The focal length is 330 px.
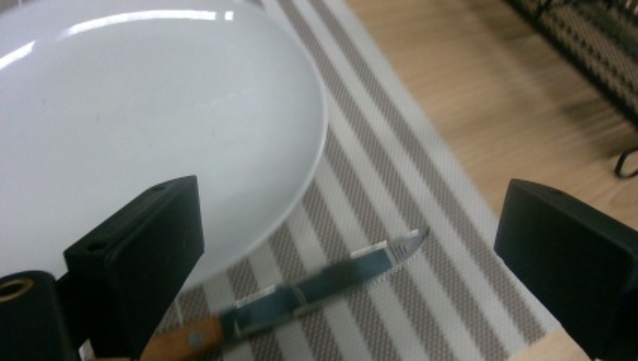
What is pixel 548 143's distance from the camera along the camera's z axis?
20.1 centimetres

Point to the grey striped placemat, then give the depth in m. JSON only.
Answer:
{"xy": [391, 181], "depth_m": 0.179}

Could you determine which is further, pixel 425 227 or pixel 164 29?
pixel 164 29

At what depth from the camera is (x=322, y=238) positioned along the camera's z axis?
0.525 ft

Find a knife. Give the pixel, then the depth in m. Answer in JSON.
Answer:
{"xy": [316, 289], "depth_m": 0.145}

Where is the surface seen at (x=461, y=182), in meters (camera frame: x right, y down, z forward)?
(0.079, 0.001, 0.182)

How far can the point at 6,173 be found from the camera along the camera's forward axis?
0.16 meters

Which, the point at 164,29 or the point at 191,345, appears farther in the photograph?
the point at 164,29

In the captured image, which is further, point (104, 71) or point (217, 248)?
point (104, 71)

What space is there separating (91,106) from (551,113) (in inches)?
11.14

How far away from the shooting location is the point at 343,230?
163 millimetres

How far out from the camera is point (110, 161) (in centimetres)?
16.7

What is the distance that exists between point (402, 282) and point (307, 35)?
173mm

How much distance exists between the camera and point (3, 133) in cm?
16.8

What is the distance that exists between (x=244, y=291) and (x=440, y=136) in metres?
0.14

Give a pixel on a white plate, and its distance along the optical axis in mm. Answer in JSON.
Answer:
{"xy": [136, 128], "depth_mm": 177}

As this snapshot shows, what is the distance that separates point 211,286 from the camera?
0.14m

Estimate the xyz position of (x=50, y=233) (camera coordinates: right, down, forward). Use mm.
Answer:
(-121, 24, 146)

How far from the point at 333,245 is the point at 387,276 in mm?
29

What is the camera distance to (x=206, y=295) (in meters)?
0.14
